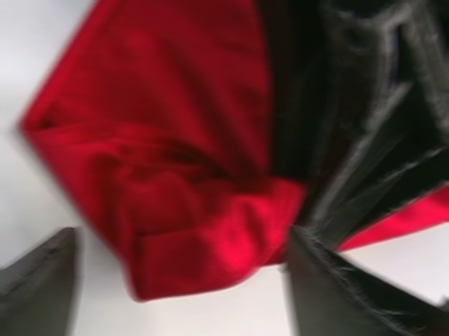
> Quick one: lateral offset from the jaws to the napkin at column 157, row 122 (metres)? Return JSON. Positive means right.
{"right_m": -0.008}
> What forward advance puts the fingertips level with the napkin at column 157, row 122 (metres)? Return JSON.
{"estimate_m": 0.072}
